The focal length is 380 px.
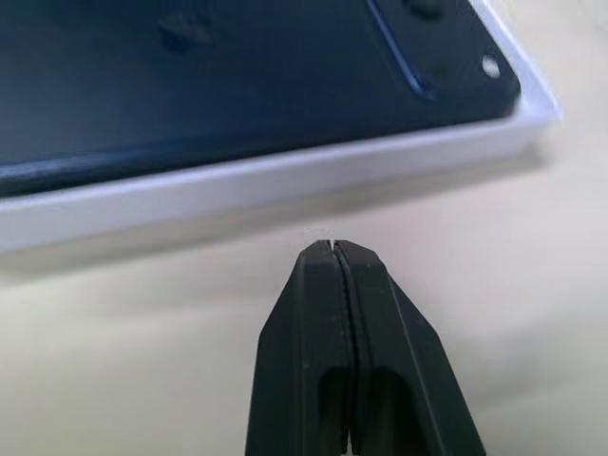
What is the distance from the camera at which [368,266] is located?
7.5cm

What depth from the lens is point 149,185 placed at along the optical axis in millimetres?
97

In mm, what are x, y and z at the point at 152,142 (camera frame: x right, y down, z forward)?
(-38, -22, 98)

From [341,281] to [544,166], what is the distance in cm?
10.5

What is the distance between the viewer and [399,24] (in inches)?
5.10

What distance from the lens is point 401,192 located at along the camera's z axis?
0.119 m

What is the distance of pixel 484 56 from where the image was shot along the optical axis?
0.429 ft

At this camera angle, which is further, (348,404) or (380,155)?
(380,155)

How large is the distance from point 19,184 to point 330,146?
0.080m

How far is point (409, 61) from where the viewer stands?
124 millimetres

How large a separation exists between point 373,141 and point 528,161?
62 millimetres

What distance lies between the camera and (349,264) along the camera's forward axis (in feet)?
0.247

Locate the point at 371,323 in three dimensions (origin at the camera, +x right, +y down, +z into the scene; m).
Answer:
(0.012, 0.016, 0.064)

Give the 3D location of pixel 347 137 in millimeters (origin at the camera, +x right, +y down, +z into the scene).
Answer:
(14, -27, 110)

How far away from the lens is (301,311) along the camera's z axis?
0.065 metres

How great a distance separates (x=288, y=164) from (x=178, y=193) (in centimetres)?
3.1

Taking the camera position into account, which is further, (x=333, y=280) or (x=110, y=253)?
(x=110, y=253)

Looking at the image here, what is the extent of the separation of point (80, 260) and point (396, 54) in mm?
117

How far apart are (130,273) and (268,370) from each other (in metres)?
0.061

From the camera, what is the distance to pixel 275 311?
0.069 metres

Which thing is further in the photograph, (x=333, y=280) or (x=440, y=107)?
(x=440, y=107)
